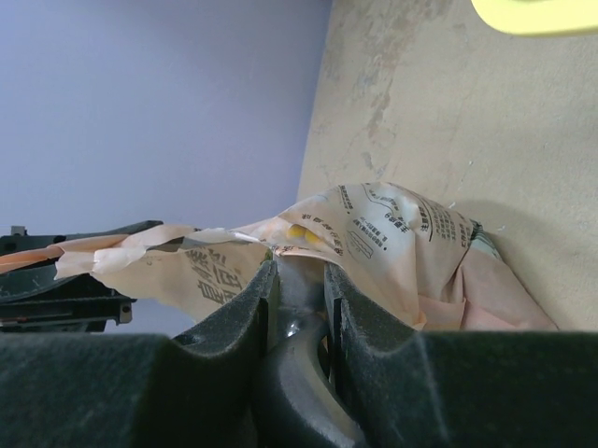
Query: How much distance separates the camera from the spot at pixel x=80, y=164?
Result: roughly 65.7 centimetres
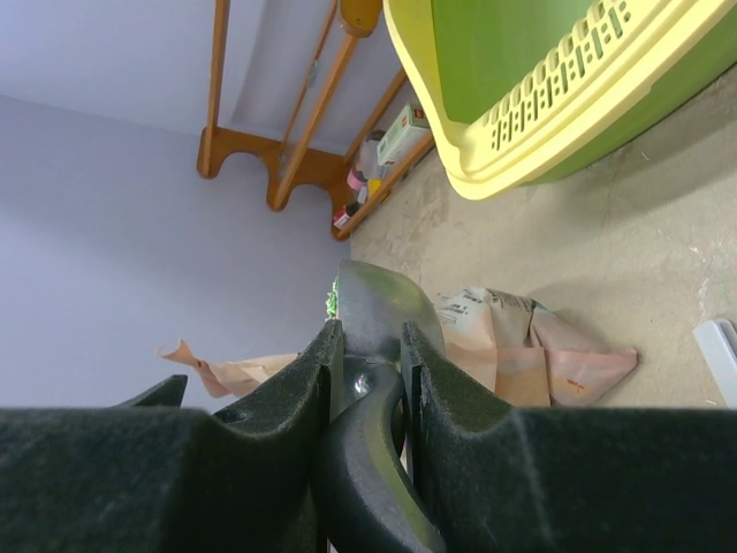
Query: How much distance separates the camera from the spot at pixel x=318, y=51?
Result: roughly 65.2 centimetres
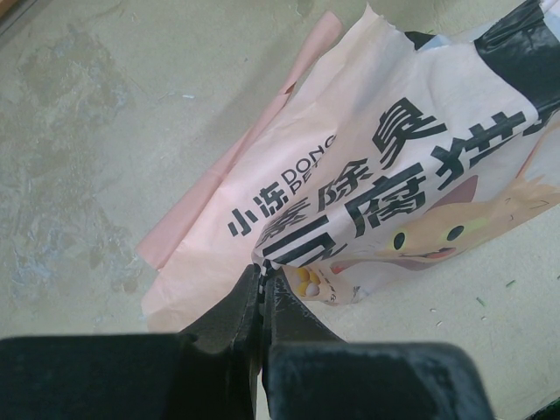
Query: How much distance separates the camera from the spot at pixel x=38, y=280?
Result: roughly 29.7 centimetres
